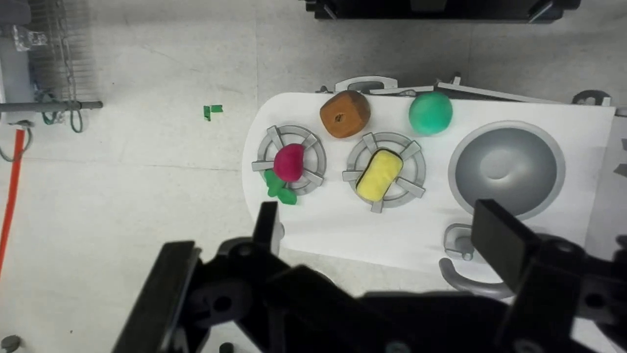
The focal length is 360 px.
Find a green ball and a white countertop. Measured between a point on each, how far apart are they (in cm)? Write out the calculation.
Green ball: pixel (430, 113), depth: about 54.9 cm
White countertop: pixel (343, 227), depth: about 67.2 cm
Difference across the image: about 22.8 cm
Depth difference = 67.2 - 54.9 = 12.3 cm
Total distance = sqrt(difference across the image^2 + depth difference^2) = sqrt(22.8^2 + 12.3^2) = 25.9 cm
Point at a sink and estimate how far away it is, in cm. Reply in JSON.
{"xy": [509, 164], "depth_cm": 57.5}
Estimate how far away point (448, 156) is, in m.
0.59
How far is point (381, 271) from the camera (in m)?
1.22
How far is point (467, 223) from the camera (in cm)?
60.5
